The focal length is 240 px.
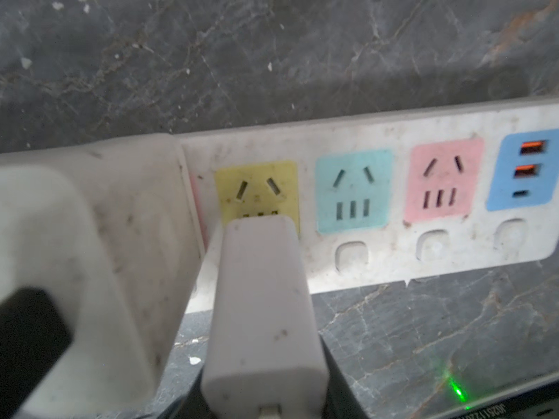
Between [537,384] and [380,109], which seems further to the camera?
[537,384]

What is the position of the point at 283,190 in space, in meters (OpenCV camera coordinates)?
(0.002, -0.008, 0.103)

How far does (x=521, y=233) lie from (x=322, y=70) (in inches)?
5.01

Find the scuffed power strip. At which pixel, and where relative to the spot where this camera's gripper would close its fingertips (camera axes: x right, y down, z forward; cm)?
[405, 262], offset (6.7, -2.5, 2.9)

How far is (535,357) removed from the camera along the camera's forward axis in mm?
213

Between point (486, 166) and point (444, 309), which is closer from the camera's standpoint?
point (486, 166)

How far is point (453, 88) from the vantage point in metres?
0.126

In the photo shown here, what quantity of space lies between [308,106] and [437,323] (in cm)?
18.0

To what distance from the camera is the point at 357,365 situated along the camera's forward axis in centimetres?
18.7

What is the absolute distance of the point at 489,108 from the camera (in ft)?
0.345

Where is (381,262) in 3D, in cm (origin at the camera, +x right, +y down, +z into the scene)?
(5.3, 2.6, 12.3)

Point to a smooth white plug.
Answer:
(259,308)

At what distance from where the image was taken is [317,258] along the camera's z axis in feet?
0.382

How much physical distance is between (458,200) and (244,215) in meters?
0.102

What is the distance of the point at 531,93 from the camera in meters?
0.133

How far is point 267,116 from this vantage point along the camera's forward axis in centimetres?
11.9

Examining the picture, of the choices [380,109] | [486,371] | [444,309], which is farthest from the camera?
[486,371]

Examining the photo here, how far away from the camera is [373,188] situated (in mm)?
108

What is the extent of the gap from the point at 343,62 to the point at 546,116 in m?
0.092
